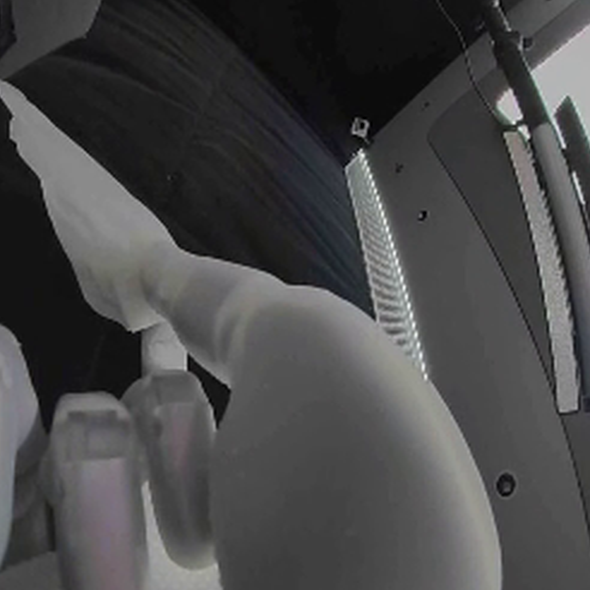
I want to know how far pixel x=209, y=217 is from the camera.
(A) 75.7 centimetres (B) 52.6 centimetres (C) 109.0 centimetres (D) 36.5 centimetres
C
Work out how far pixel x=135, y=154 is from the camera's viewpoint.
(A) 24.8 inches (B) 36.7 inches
B
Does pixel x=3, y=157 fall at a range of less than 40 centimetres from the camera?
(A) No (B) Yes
A
